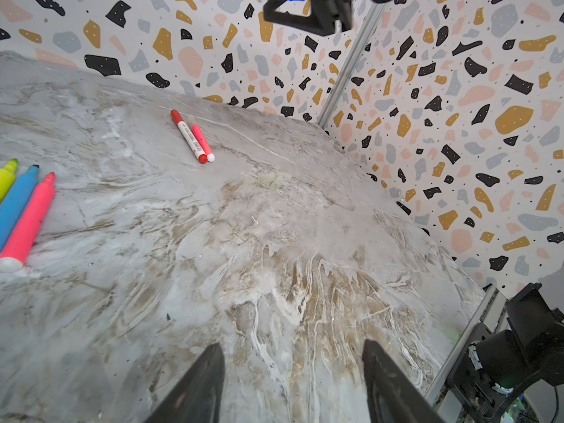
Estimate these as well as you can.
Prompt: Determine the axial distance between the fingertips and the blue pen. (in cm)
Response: 16.7

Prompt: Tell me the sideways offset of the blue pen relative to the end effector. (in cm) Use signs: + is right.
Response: -27.1

